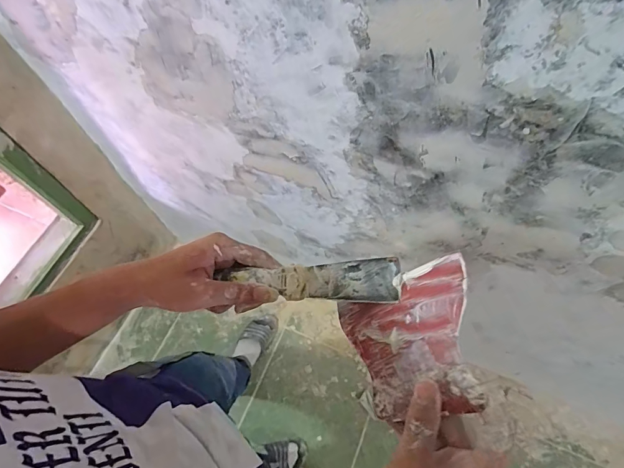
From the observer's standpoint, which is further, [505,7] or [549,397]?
[549,397]

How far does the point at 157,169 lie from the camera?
3.384 feet

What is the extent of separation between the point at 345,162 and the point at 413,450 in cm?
48.8

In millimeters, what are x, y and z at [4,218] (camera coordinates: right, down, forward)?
(-1399, -69, 1717)

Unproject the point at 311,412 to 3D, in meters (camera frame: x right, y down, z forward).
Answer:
(-0.002, 0.638, 1.355)

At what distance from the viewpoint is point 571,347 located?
92.3 centimetres

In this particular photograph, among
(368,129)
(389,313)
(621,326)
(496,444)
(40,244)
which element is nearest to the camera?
(496,444)

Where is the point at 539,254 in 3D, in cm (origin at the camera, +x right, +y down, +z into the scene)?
(39.4, 3.5, 65.7)

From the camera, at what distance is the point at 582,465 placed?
1.27 meters

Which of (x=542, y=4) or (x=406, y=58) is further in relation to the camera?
(x=406, y=58)

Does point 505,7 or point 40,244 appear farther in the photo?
point 40,244

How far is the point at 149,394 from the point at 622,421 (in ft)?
4.87

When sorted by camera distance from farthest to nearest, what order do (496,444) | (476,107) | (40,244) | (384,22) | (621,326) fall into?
1. (40,244)
2. (621,326)
3. (476,107)
4. (384,22)
5. (496,444)

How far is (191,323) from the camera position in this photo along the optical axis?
1.49 m

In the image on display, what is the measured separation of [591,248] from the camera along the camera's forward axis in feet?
1.93

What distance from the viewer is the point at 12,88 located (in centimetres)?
79.4

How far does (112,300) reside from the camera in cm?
33.6

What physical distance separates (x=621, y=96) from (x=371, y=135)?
11.44 inches

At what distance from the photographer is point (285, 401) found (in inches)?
53.70

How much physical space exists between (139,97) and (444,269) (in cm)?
69.5

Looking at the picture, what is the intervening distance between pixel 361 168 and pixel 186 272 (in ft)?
1.32

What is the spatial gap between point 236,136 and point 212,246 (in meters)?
0.43

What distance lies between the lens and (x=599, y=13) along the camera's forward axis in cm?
32.1
